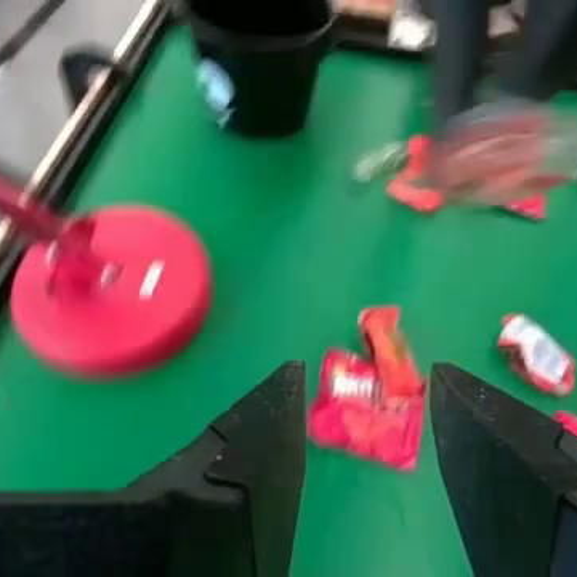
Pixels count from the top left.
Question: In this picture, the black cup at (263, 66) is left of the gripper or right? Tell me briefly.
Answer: Easy: left.

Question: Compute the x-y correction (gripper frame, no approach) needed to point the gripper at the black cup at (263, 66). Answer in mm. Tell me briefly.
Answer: The gripper should go 65 mm left and 88 mm up.

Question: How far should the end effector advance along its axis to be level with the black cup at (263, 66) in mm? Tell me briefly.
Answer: 400 mm more.

